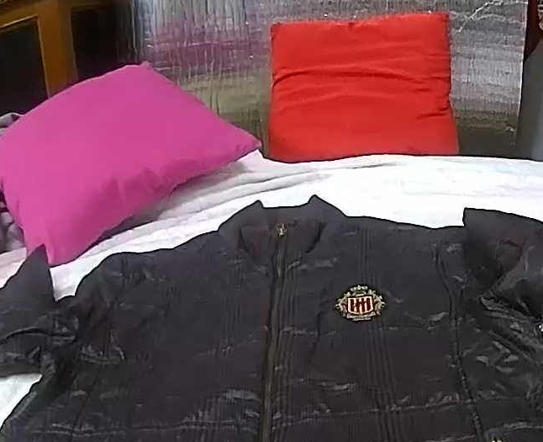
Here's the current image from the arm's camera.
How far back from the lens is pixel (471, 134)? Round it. Close to 122 cm.
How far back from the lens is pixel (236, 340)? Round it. Close to 48 cm.
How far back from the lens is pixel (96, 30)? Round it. Close to 122 cm.
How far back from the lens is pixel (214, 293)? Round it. Close to 56 cm.
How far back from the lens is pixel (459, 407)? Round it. Close to 36 cm.
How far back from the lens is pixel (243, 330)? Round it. Close to 49 cm.
